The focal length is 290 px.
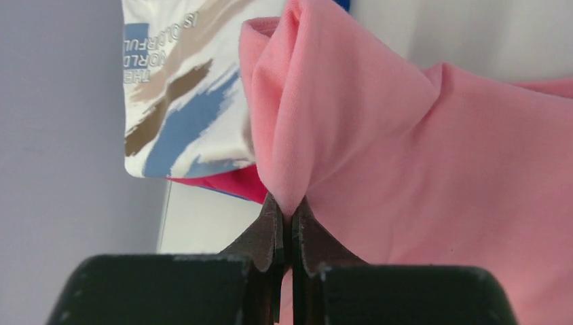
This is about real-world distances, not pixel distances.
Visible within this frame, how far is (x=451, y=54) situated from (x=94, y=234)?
508 mm

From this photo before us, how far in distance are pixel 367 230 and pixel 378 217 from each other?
0.01 meters

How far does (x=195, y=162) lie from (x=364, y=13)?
18.5 cm

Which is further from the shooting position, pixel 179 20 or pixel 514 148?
pixel 179 20

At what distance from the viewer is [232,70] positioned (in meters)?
0.22

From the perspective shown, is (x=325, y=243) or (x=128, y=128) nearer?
(x=325, y=243)

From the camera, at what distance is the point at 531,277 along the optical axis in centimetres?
16.3

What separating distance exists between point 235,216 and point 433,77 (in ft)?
0.80

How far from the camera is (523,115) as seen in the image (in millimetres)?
168

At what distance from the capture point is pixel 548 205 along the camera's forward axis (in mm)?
161

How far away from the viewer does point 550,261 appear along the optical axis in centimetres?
15.9

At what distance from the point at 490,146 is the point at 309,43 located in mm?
138

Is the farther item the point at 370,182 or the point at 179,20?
the point at 179,20

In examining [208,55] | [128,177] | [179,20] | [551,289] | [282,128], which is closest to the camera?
[282,128]

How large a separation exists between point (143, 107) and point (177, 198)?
14.4 cm

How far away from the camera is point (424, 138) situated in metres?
0.19

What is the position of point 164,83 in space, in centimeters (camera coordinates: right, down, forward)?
(-12.4, -8.1, 30.1)

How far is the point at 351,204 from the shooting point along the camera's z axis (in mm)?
178

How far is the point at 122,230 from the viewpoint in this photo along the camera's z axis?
0.47 meters

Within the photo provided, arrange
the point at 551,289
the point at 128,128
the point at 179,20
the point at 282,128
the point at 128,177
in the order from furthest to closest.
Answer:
1. the point at 128,177
2. the point at 128,128
3. the point at 179,20
4. the point at 551,289
5. the point at 282,128

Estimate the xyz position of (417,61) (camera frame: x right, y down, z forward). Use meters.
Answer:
(0.096, -0.074, 0.213)

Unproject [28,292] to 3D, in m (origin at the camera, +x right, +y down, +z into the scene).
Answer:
(-0.351, 0.176, 0.400)

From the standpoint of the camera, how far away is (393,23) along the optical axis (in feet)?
0.74
